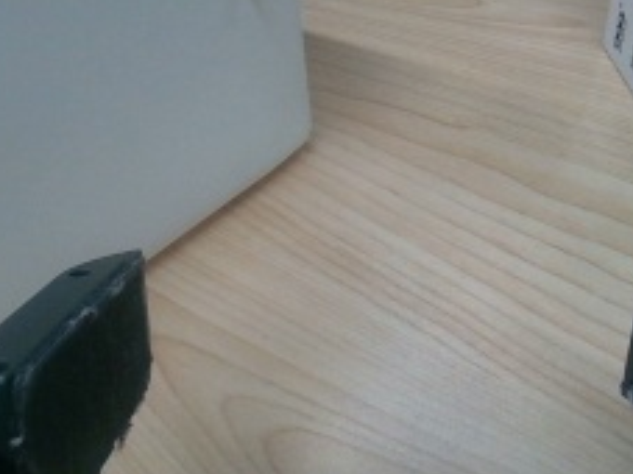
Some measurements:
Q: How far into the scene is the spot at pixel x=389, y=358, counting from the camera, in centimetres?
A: I'd say 15.1 centimetres.
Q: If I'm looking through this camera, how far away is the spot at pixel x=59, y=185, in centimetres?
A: 14.9 centimetres, roughly.
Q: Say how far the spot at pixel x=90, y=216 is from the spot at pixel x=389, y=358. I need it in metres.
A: Around 0.085 metres.
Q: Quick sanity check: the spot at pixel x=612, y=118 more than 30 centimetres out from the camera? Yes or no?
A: no
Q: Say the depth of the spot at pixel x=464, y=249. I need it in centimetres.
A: It's about 17.5 centimetres away.
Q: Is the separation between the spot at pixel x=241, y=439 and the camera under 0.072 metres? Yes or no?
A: no
